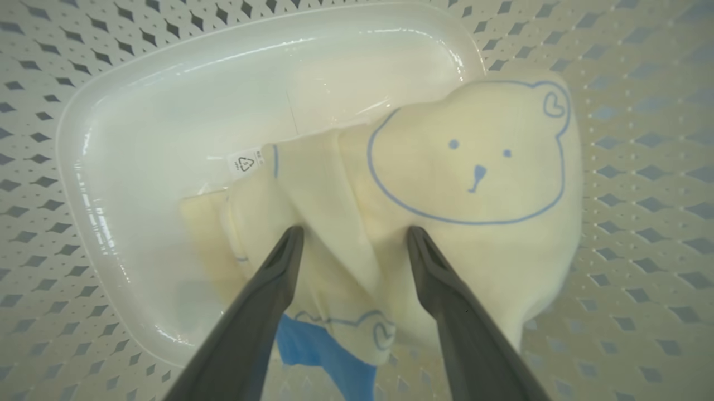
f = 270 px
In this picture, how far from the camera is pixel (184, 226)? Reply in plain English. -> The estimated depth of pixel (184, 226) from the camera is 17.5 centimetres.
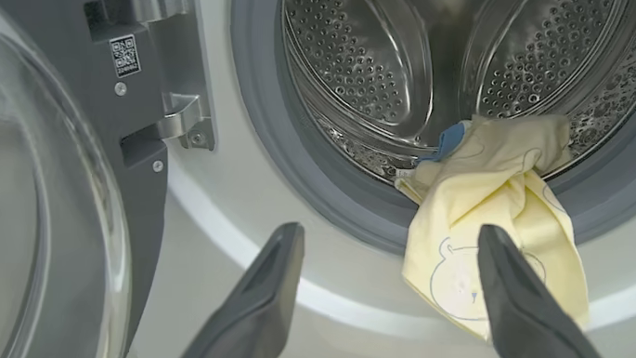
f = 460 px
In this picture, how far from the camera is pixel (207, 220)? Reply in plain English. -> The estimated depth of pixel (207, 220) from the camera is 36.7 centimetres.
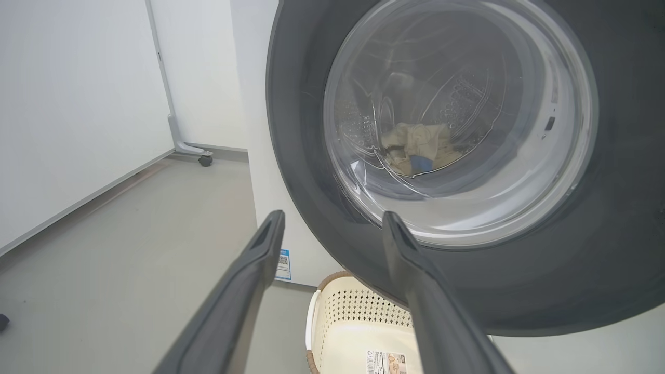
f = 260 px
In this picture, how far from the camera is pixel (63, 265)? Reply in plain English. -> The estimated depth of pixel (63, 265) from the camera is 70.9 centimetres.
